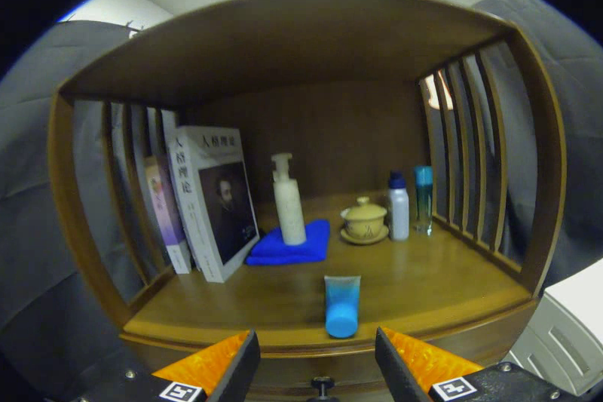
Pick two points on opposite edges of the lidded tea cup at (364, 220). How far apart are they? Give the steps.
Real size ≈ 7.2 cm
Edge pixels: (342, 220), (385, 220)
Size in the image = 385 − 342 = 43 px
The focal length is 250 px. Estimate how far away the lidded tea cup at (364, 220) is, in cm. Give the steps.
Depth = focal length × real size / size in the image = 250 × 7.2 / 43 = 41.9 cm
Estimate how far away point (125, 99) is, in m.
0.250
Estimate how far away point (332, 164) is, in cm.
48.2
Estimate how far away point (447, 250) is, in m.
0.349
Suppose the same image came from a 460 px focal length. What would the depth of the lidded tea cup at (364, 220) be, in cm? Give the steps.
Depth = focal length × real size / size in the image = 460 × 7.2 / 43 = 77.0 cm
